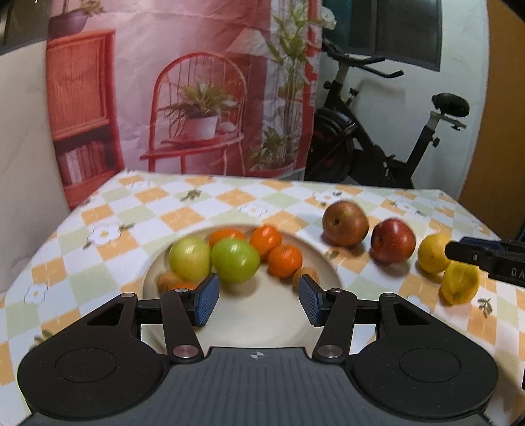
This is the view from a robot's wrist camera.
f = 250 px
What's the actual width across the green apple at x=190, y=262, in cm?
Approx. 4.2cm
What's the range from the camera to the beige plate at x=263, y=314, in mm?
Approx. 220mm
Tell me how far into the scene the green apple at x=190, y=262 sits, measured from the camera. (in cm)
Approx. 22.7cm
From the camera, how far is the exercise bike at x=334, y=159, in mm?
Approx. 1361mm
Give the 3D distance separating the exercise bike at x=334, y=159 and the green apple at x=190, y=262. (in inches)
Approx. 51.5in
